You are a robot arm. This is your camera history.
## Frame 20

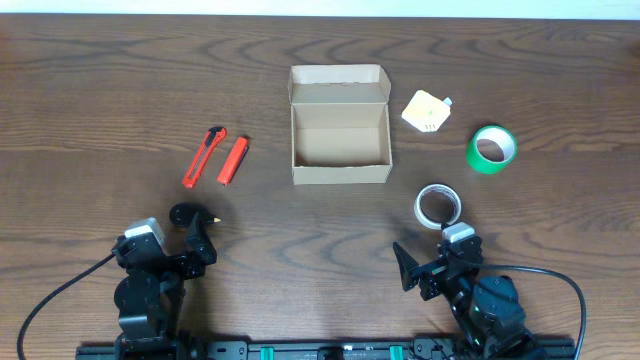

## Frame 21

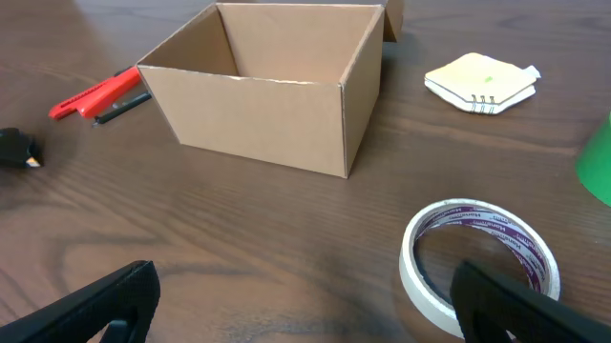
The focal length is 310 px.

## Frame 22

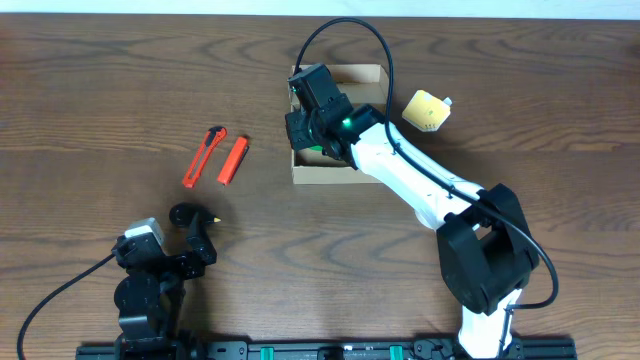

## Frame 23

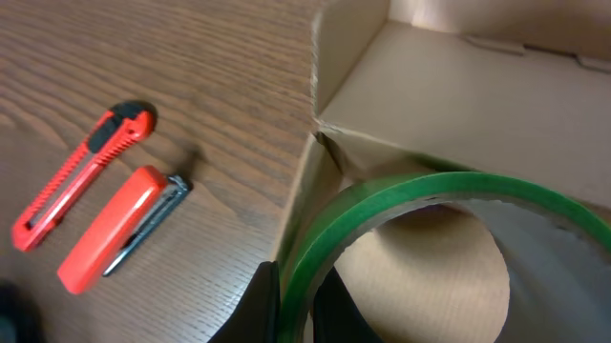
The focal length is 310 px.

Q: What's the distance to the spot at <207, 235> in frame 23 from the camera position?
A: 21.9 cm
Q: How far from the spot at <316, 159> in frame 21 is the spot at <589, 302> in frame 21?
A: 20.8 cm
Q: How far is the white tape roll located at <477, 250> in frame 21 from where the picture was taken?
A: 22.3 cm
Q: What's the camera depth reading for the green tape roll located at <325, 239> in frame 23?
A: 7.4 cm
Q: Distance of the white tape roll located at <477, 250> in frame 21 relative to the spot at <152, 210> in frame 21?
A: 27.5 cm
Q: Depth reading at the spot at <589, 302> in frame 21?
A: 19.1 cm
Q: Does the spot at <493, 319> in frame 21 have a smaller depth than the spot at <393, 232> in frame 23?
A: yep
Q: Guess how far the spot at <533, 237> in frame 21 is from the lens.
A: 19.6 cm
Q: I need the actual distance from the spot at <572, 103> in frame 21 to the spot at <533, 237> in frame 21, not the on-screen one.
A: 19.9 cm
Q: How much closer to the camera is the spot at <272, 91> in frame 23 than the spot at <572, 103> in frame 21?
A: 8.3 cm
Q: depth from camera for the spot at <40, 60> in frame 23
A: 27.0 cm
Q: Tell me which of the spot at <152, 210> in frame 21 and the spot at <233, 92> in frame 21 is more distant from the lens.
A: the spot at <152, 210> in frame 21
